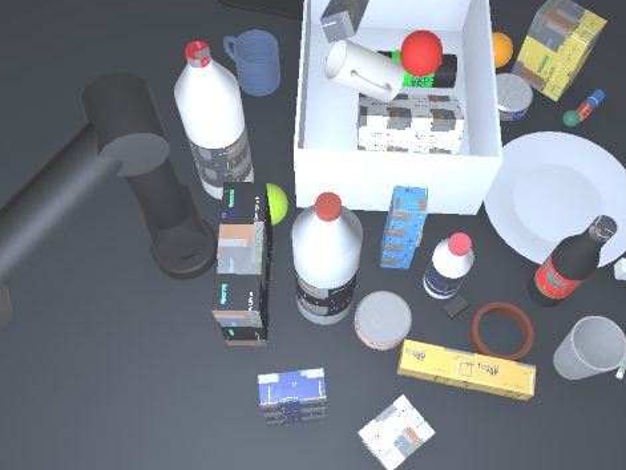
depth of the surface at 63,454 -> About 0.905 m.
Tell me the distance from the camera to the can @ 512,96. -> Depth: 1.126 m.
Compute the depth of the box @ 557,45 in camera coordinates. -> Estimated at 1.071 m.
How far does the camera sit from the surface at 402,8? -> The surface at 402,8 sits about 1.188 m away.
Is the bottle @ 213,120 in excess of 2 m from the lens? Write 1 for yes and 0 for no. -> 0
